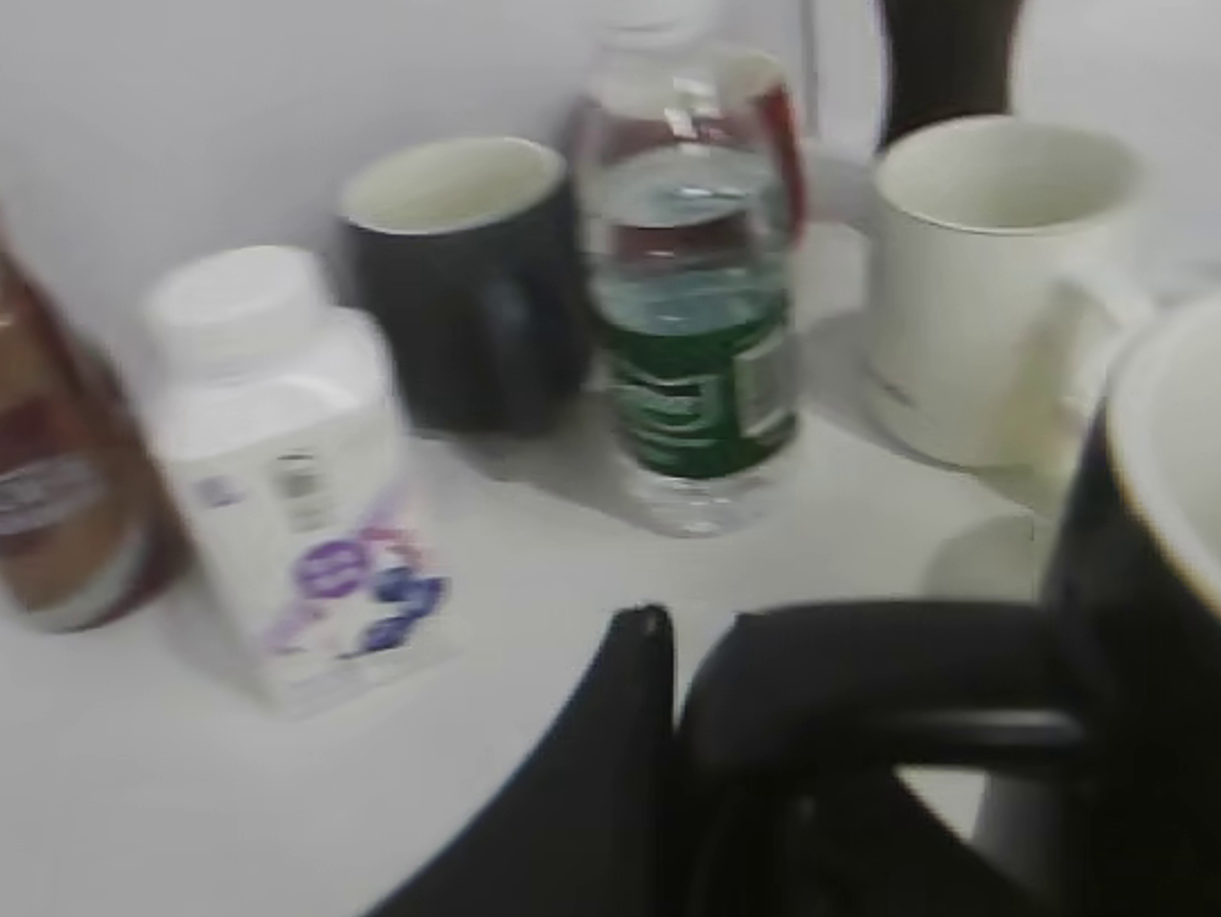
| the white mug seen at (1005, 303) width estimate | 8.5 cm |
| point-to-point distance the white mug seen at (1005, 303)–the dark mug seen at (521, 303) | 14.9 cm |
